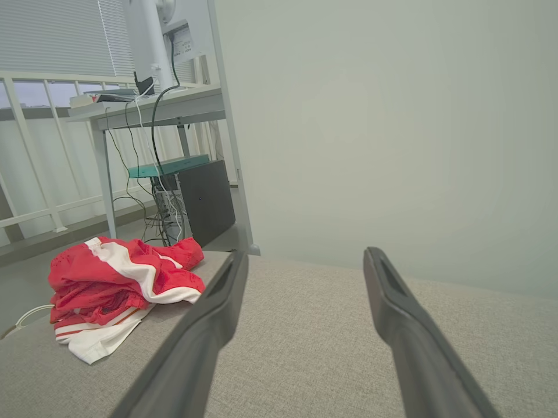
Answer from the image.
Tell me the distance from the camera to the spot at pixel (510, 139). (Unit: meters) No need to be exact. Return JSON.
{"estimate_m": 0.5}
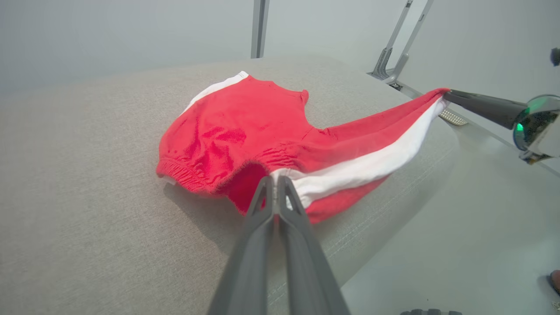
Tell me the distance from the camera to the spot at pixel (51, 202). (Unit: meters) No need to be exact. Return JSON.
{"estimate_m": 0.2}
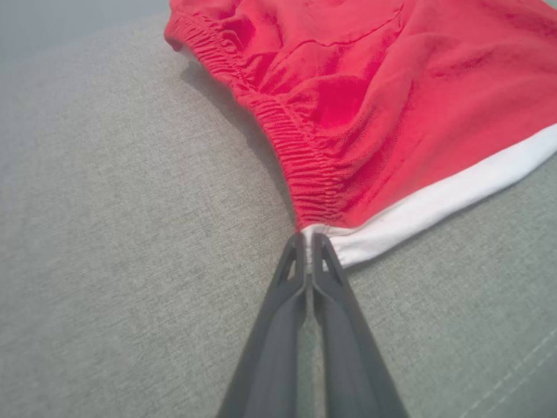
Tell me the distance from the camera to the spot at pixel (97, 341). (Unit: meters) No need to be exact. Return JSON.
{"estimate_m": 0.1}
